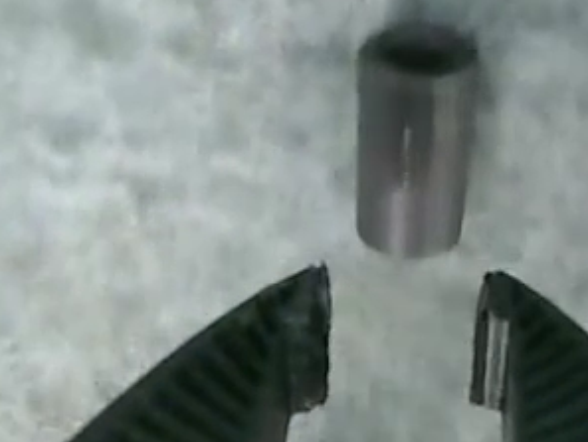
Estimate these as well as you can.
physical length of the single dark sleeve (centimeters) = 3.9
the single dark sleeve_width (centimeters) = 1.9
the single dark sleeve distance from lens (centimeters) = 13.6
